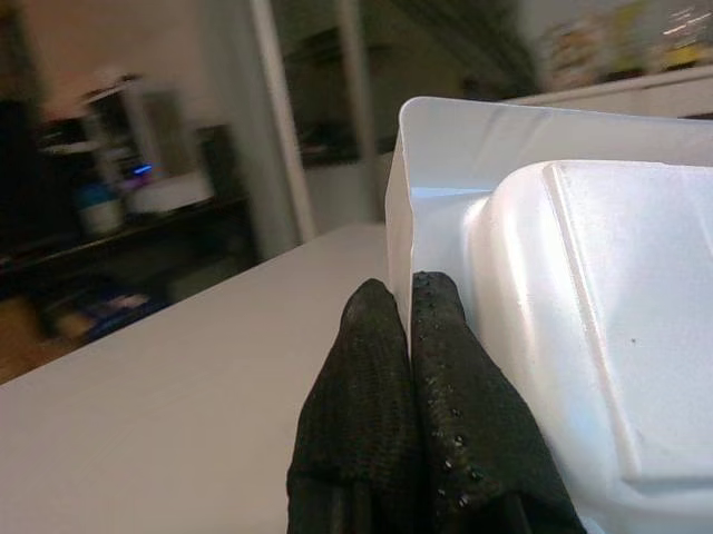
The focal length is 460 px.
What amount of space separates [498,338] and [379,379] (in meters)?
0.038

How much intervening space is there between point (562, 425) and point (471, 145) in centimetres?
7.4

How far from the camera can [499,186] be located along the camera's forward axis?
4.08 inches

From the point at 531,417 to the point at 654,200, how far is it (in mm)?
64

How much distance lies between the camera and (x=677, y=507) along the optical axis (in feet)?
0.227

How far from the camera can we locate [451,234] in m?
0.111

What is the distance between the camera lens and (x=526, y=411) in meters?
0.060

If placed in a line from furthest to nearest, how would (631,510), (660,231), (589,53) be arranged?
(589,53) → (660,231) → (631,510)

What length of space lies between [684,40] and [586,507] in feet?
4.144

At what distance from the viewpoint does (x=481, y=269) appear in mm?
101

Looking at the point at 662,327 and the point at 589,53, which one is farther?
the point at 589,53

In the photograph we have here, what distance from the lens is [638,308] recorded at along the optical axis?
84 mm

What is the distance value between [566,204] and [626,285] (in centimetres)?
2.0

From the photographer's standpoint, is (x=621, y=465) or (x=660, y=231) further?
(x=660, y=231)

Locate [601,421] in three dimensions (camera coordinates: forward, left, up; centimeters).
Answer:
(7.3, -3.9, -2.4)

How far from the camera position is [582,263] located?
8.8cm

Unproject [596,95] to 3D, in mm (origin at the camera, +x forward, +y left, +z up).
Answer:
(901, -470, 351)

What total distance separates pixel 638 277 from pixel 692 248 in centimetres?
1.5

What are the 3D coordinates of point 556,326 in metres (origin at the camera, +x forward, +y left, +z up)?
(0.083, -0.036, -0.010)

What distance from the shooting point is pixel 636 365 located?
78 mm

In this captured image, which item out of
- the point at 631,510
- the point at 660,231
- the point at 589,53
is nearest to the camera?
the point at 631,510

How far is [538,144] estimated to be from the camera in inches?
4.82
